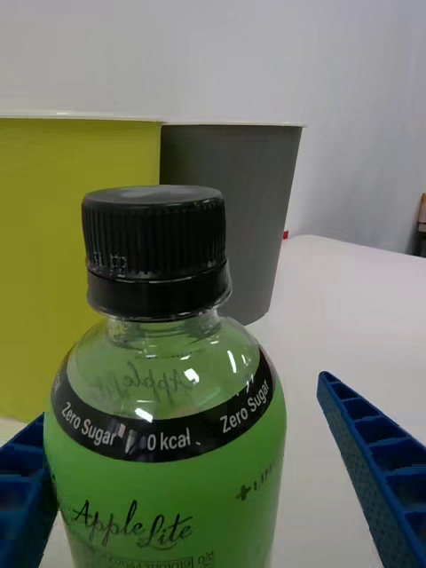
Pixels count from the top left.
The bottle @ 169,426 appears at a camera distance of 0.074 metres.
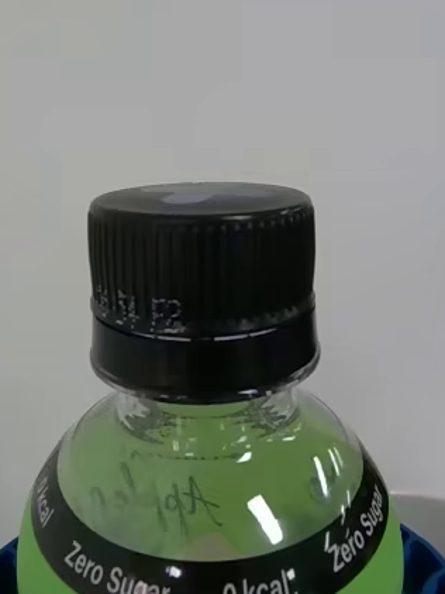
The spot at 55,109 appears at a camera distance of 0.197 metres.
